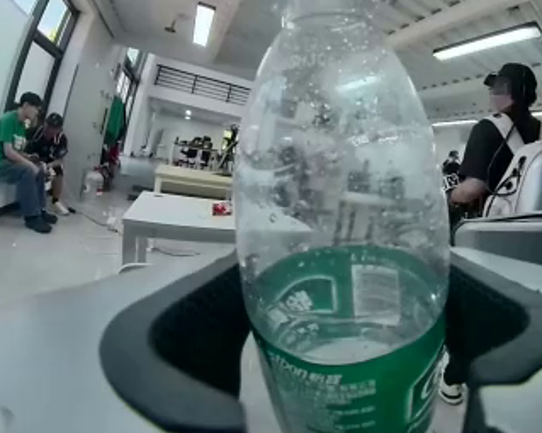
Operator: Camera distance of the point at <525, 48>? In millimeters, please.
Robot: 1614mm
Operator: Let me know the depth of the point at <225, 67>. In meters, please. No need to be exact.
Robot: 4.20m
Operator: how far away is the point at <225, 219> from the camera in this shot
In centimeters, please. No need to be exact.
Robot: 122cm
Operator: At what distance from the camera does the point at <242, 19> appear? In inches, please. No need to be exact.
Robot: 110in
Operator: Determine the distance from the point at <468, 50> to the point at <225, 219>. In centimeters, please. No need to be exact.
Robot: 263cm
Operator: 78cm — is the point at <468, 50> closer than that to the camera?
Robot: no
